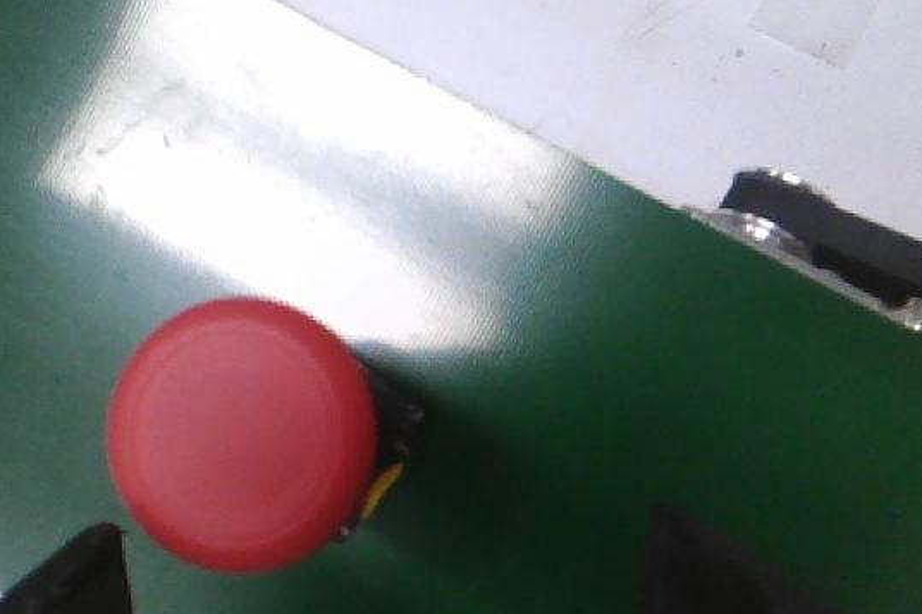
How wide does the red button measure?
Around 3.6 cm, I'd say.

